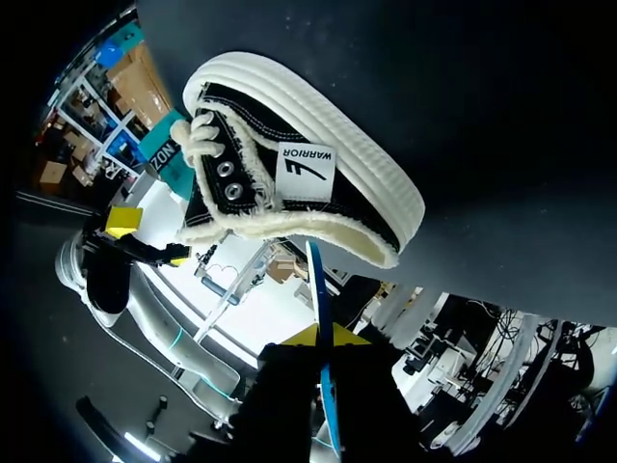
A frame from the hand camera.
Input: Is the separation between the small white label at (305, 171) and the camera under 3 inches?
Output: no
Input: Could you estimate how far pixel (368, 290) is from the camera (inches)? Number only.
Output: 77.9
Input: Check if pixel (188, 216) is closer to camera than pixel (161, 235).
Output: yes
